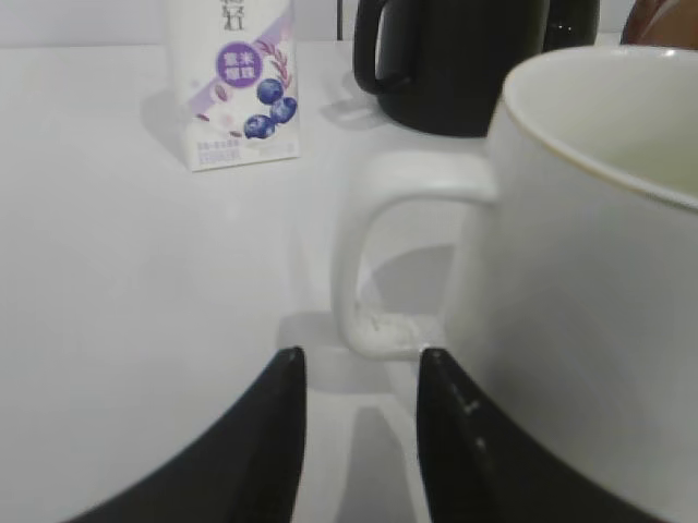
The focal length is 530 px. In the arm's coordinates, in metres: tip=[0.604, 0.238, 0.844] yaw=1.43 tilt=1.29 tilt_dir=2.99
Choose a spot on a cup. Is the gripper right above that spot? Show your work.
Cup: at (568, 316)
Where the gripper would land: (355, 462)
Gap right in the image ≈ 0.034 m
Gap up in the image ≈ -0.006 m, after correcting for the viewing angle (in raw pixels, the point is above the landing spot)
Image right, in the arm's axes = (cos(yaw), sin(yaw)) = (cos(1.43), sin(1.43)) = (0.140, 0.990)
Image up, in the arm's axes = (-sin(yaw), cos(yaw)) = (-0.990, 0.140)
Move = gap right · image right + gap up · image up = 0.034 · (0.140, 0.990) + (-0.006) · (-0.990, 0.140) = (0.011, 0.033) m
New position = tip + move = (0.604, 0.238) + (0.011, 0.033) = (0.615, 0.271) m
Length of the move = √(0.011² + 0.033²) = 0.035 m
Lined up (within 0.02 m)? 0.035 ≥ 0.02, so no
